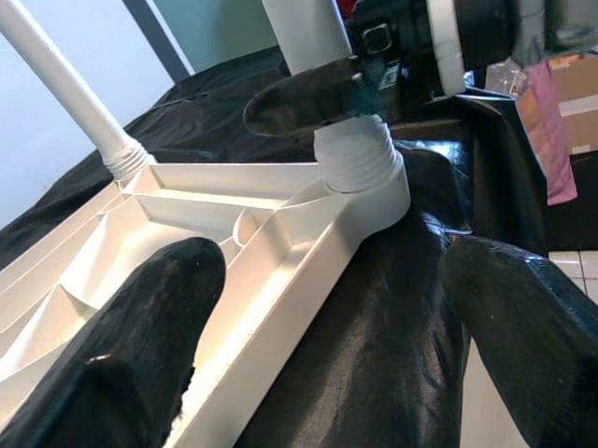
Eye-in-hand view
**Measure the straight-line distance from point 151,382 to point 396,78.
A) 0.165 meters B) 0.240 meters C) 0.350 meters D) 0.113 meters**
A

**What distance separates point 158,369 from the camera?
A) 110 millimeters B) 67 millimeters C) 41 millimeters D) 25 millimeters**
B

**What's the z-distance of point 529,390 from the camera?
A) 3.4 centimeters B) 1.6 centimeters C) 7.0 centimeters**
C

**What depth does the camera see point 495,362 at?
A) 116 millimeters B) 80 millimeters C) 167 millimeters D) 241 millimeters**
B

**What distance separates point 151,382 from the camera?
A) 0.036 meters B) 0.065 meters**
B

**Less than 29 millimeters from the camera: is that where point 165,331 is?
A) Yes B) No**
B

